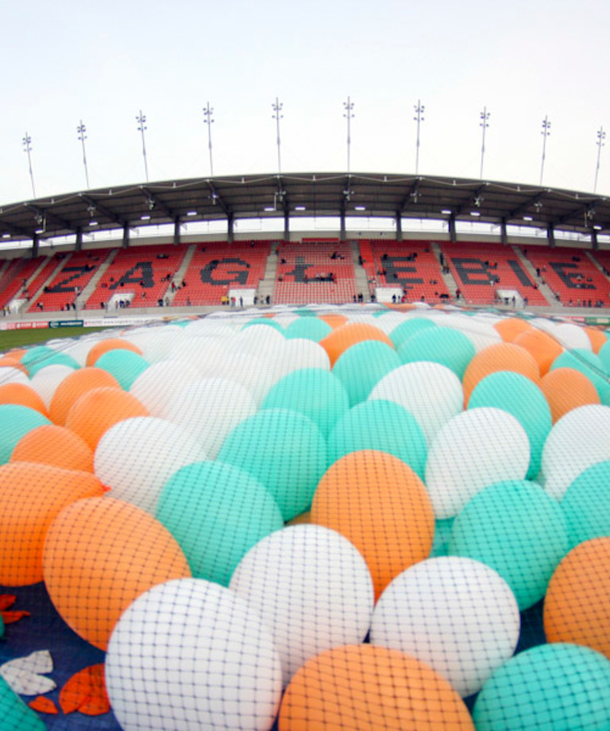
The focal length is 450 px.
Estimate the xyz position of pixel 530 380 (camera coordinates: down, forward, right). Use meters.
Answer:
(0.09, 2.66, 1.32)

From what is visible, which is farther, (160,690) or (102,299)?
(102,299)

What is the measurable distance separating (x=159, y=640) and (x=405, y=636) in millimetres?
666

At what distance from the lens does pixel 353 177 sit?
53.9ft

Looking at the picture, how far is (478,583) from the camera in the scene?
1354mm

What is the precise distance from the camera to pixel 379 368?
3.05m

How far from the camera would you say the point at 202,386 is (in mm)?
2730

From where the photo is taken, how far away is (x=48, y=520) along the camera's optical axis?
5.35 ft

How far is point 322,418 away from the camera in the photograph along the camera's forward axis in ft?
8.36

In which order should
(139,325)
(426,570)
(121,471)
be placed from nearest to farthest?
1. (426,570)
2. (121,471)
3. (139,325)

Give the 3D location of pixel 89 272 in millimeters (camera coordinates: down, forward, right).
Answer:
(-4301, 20891, -9939)

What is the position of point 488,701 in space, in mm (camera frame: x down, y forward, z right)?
(844, 1138, 462)

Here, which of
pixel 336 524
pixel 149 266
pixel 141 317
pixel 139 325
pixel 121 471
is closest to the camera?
pixel 336 524

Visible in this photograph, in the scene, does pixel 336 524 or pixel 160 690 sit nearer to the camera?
pixel 160 690

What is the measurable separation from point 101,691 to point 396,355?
2.49m

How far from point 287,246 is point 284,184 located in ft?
14.0

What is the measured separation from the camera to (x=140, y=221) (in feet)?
69.3

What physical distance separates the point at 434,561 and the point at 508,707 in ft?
1.32

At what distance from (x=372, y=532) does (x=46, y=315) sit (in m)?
19.8

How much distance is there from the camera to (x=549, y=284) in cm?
1948

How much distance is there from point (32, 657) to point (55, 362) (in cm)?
263

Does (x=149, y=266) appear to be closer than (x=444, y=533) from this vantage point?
No

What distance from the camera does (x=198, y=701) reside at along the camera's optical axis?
1.11m
